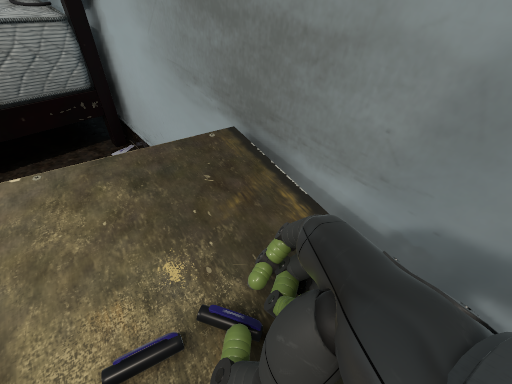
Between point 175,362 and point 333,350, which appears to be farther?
point 175,362

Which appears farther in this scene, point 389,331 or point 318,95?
point 318,95

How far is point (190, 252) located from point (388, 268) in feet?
0.631

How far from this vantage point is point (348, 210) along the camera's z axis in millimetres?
358

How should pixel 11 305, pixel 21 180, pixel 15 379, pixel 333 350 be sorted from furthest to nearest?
1. pixel 21 180
2. pixel 11 305
3. pixel 15 379
4. pixel 333 350

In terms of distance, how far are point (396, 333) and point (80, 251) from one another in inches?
10.33

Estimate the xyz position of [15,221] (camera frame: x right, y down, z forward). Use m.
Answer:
(-0.242, 0.030, 0.250)

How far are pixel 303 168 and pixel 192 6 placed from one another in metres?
0.314

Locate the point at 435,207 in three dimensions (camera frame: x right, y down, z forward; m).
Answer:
(0.195, 0.017, 0.270)

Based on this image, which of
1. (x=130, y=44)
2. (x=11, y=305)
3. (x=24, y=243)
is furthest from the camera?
(x=130, y=44)

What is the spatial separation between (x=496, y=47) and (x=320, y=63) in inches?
6.03

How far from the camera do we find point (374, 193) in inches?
12.43

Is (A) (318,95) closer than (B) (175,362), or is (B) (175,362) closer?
(B) (175,362)

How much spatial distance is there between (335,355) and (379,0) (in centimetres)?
28.1

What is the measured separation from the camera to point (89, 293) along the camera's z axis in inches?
8.13

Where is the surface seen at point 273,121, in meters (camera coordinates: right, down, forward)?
(0.027, -0.109, 0.385)

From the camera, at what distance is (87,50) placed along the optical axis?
69.8 centimetres

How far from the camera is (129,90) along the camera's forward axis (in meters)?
0.750

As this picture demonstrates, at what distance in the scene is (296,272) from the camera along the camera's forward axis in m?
0.167

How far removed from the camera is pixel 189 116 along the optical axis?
562 mm

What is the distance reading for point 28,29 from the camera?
0.597 metres

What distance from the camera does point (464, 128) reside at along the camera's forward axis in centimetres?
22.2

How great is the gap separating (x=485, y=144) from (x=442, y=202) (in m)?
0.070
